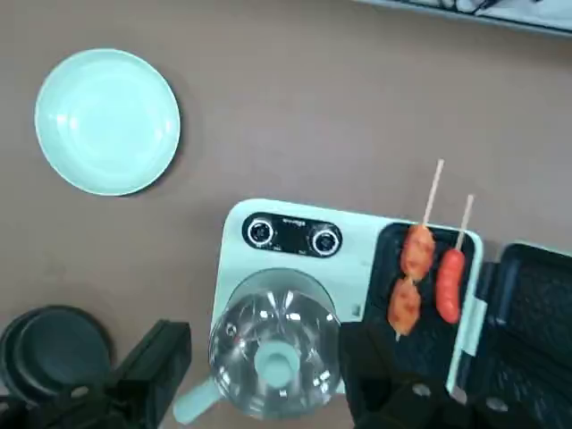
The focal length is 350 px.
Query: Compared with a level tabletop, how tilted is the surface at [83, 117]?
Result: 2 degrees.
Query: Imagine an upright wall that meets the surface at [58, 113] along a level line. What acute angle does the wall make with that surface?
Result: 63 degrees.
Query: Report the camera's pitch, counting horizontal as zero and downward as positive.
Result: 84 degrees.
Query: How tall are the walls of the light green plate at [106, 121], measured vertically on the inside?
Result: 2 centimeters.
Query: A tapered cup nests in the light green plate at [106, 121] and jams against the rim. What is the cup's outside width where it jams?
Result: 18 centimeters.
